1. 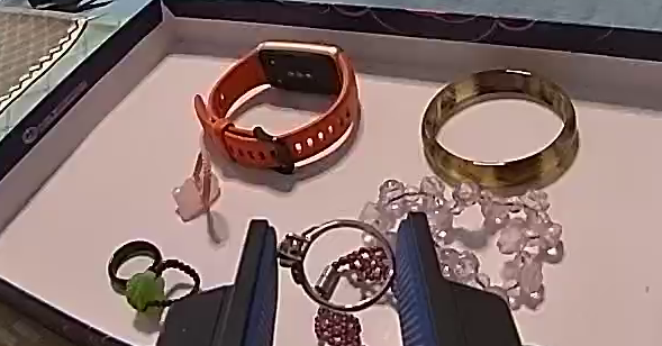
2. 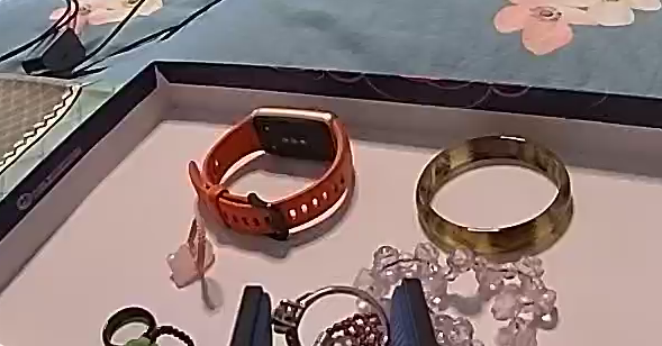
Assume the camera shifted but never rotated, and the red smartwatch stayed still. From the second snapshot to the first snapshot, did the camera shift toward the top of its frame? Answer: no
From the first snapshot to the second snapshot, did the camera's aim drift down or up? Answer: up
